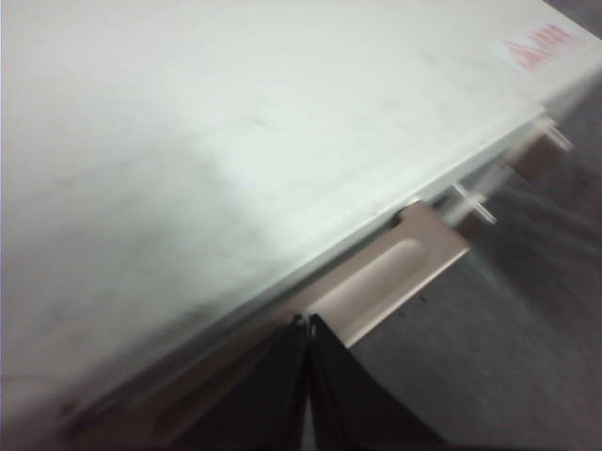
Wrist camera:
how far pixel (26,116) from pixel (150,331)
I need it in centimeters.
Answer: 8.2
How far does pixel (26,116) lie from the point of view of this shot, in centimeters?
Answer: 13.5
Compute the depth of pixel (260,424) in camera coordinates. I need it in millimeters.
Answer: 71
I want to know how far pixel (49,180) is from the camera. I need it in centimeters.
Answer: 12.5
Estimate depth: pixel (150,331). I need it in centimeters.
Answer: 11.0
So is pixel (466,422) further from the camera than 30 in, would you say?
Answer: no
